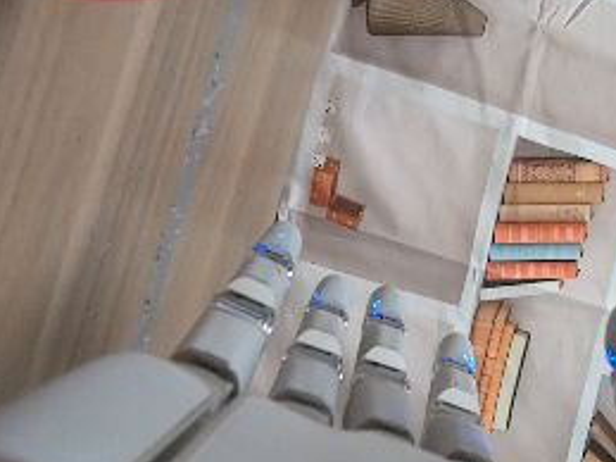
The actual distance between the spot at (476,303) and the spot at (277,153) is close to 0.245 m.
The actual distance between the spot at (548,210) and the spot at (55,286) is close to 0.476 m.
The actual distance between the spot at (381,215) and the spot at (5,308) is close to 0.408 m.
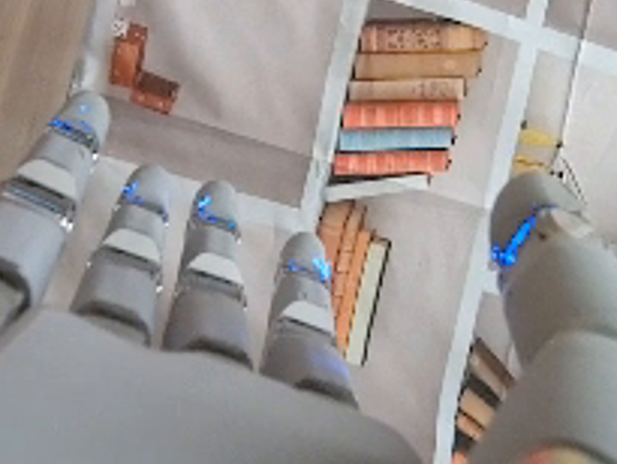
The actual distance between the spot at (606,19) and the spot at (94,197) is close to 0.461 m.
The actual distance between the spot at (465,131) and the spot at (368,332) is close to 0.180 m.
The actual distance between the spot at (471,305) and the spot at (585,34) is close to 0.239 m.
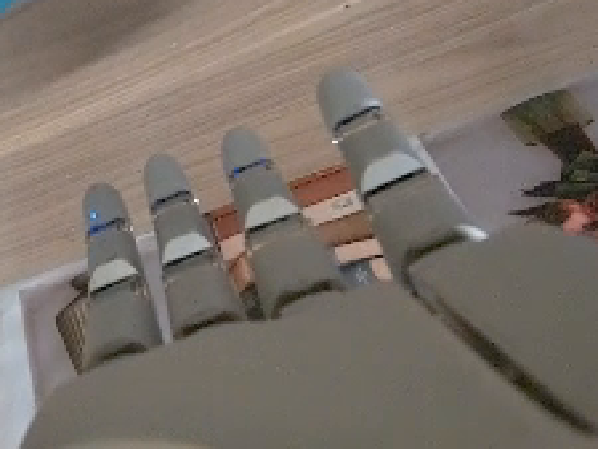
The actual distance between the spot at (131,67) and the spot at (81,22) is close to 0.042 m.
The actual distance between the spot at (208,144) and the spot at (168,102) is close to 0.060 m.
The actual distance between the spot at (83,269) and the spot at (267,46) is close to 0.233 m.
